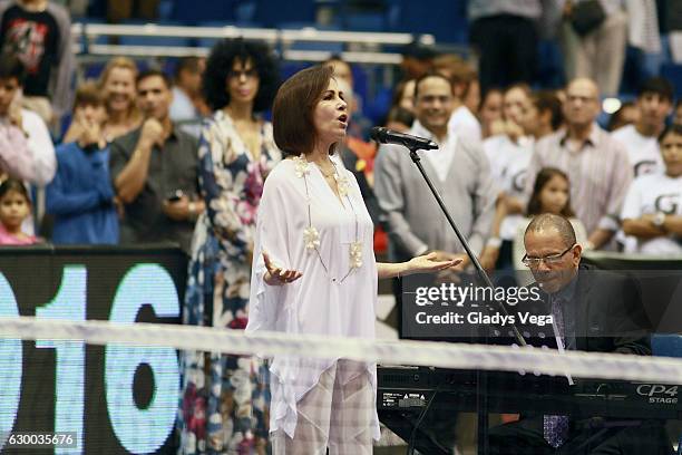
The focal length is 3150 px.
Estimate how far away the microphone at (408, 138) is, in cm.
1320.5
